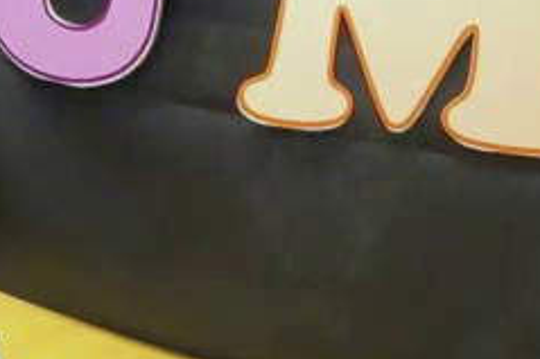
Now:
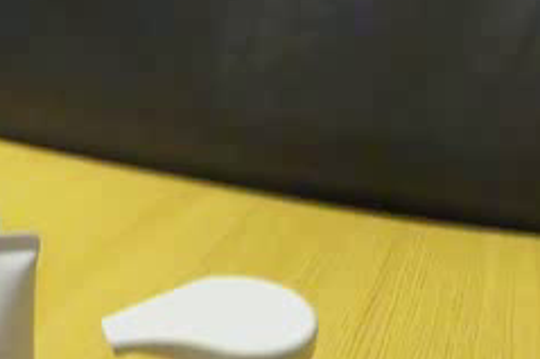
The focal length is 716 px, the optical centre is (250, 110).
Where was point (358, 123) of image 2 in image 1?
[418, 352]
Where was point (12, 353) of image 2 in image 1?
out of view
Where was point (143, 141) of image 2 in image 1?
[226, 346]
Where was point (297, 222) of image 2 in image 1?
out of view
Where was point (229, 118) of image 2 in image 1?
[307, 338]
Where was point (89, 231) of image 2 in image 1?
out of view
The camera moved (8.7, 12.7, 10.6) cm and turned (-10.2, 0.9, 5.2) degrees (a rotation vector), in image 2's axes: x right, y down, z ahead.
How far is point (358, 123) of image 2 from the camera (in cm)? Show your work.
In image 1: (418, 352)
Lens distortion: too large to triangulate
Depth ~ 62.4 cm
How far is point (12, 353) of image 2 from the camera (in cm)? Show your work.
In image 1: out of view, so can't triangulate
Depth ~ 21.9 cm
